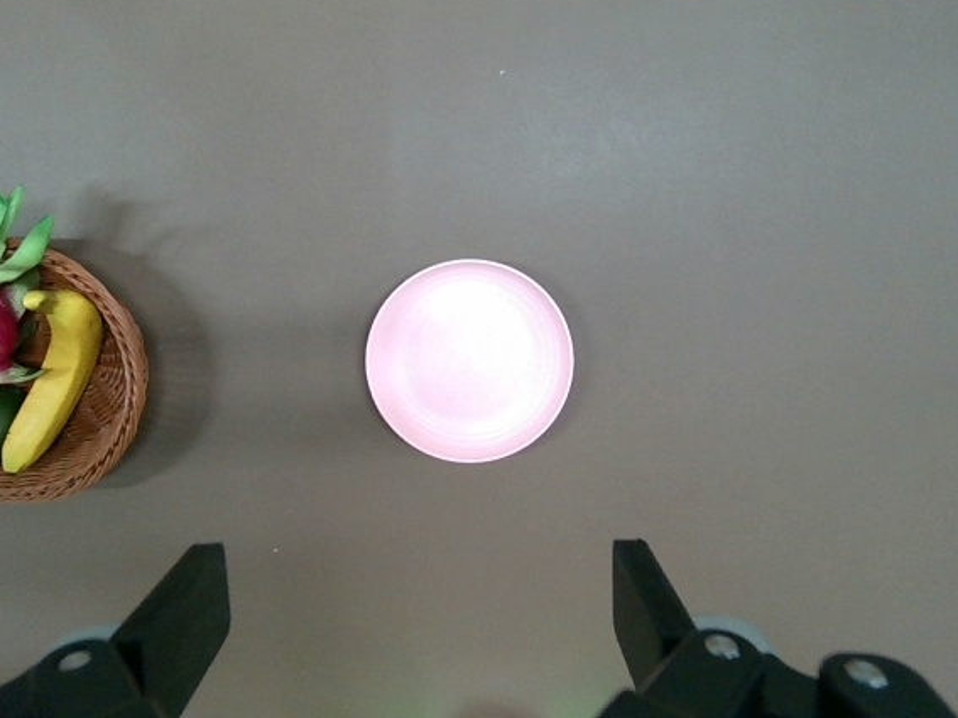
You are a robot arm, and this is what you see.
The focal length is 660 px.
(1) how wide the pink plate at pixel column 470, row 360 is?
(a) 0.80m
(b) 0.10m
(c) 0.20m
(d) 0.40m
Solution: (c)
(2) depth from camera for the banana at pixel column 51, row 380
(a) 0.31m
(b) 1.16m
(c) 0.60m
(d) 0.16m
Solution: (c)
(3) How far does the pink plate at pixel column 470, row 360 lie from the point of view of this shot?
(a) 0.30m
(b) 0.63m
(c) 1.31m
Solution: (b)
